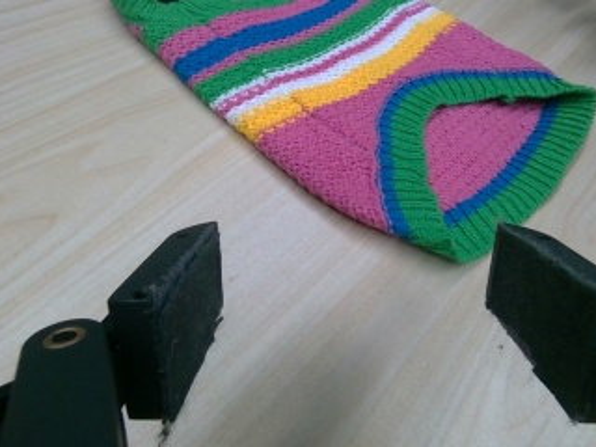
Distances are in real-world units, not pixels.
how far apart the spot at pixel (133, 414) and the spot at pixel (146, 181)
Around 11.4 cm, point to point.
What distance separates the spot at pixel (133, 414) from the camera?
Looks like 7.3 cm.
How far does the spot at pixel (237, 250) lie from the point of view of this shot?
It's roughly 15.6 cm from the lens.
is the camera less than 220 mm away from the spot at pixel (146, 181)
yes
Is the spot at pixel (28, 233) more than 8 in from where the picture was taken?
no
